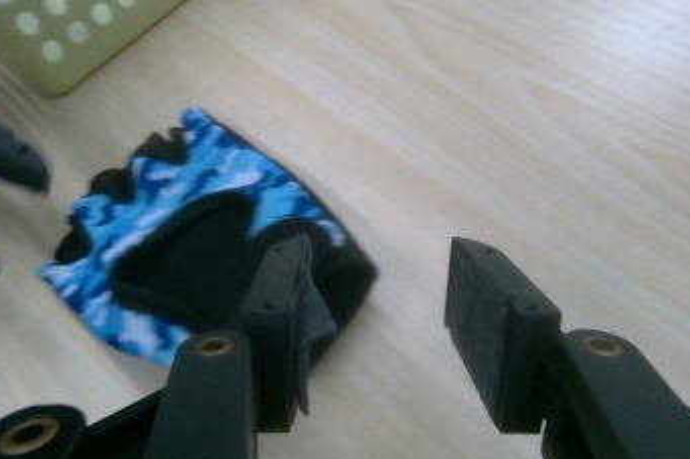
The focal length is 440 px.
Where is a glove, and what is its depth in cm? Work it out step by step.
Location: (181, 217)
Opposite edges: (122, 349), (292, 179)
Apparent size = sqrt((292 - 122)**2 + (349 - 179)**2) = 240 px
True size ~ 8.3 cm
Depth = focal length * true size / apparent size = 440 * 8.3 / 240 = 15.2 cm
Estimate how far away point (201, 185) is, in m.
0.17
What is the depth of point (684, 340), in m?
0.15
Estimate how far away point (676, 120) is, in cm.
18.2
